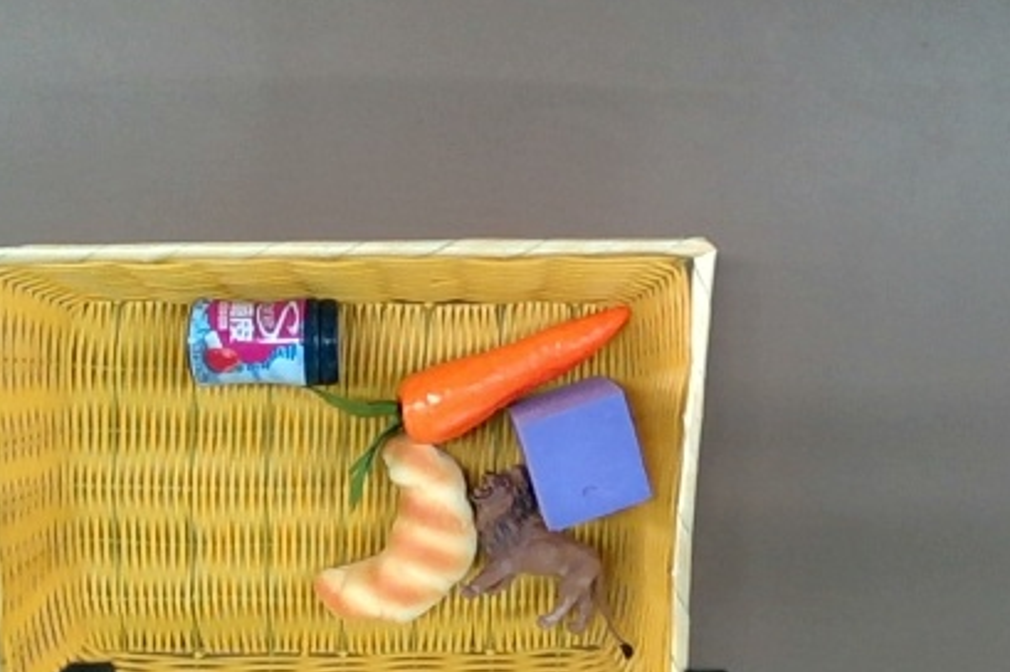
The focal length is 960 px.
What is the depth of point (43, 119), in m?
0.529
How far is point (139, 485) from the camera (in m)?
0.562
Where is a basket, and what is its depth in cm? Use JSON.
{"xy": [161, 517], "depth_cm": 56.5}
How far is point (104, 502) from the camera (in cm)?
56.2
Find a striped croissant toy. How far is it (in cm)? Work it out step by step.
Pixel: (430, 547)
Edges: (370, 617), (451, 461)
Apparent span = √((451 − 370)² + (617 − 461)²) = 176 px
Physical span ≈ 10.2 cm
Distance = focal length × physical span ÷ apparent span = 960 × 10.2 ÷ 176 = 55.6 cm
